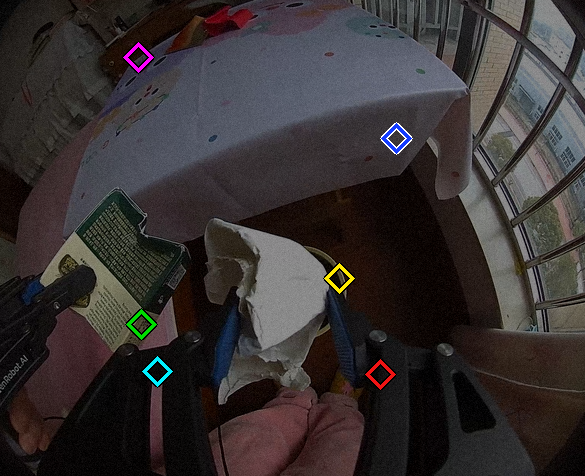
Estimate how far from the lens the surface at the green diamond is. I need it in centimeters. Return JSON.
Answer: {"answer_cm": 12.2}
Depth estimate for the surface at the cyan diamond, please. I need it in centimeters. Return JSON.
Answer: {"answer_cm": 6.1}
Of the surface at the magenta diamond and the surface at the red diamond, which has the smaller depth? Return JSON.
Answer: {"answer": "surface at the red diamond"}
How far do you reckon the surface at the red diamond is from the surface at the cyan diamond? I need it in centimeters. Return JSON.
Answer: {"answer_cm": 7.3}
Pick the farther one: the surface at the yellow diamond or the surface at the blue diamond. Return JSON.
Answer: {"answer": "surface at the yellow diamond"}
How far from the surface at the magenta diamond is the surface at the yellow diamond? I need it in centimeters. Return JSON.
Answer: {"answer_cm": 183.2}
